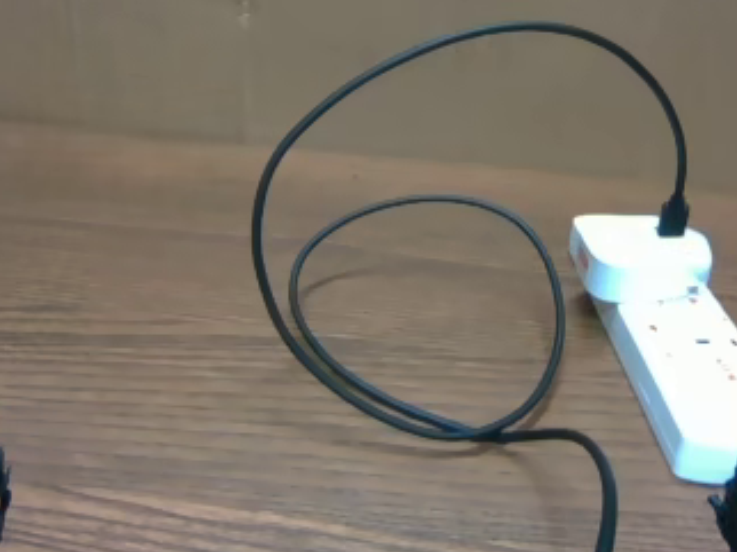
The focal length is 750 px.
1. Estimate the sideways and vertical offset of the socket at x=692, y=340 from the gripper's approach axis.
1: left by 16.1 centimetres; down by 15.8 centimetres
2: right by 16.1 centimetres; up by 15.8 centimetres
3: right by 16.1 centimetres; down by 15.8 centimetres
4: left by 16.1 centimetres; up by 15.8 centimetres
3: right by 16.1 centimetres; down by 15.8 centimetres
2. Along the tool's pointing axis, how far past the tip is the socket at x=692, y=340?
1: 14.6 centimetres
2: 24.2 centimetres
2: 24.2 centimetres
